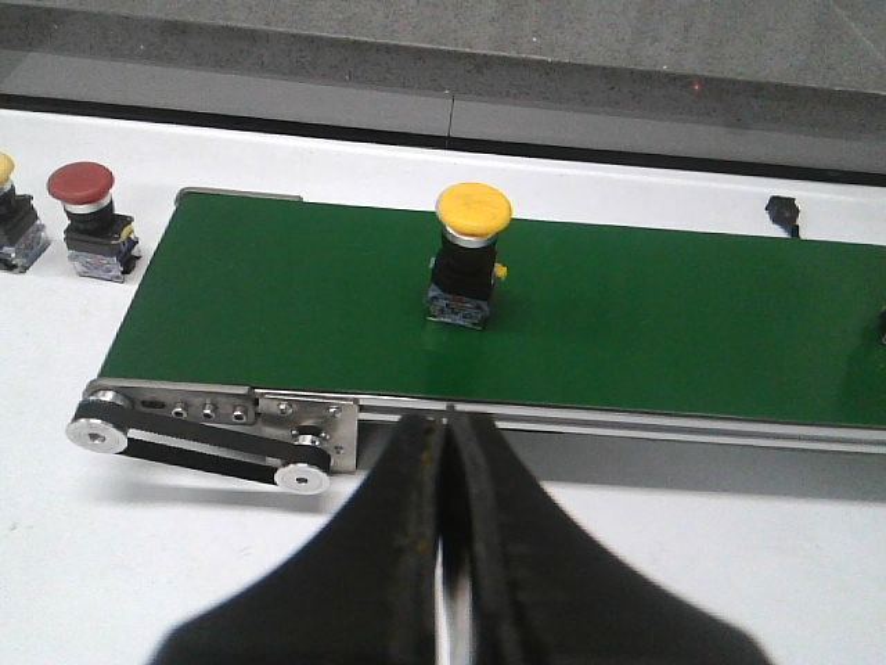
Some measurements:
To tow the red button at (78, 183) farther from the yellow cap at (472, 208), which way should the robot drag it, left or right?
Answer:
left
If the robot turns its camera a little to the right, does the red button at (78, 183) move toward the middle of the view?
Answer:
no
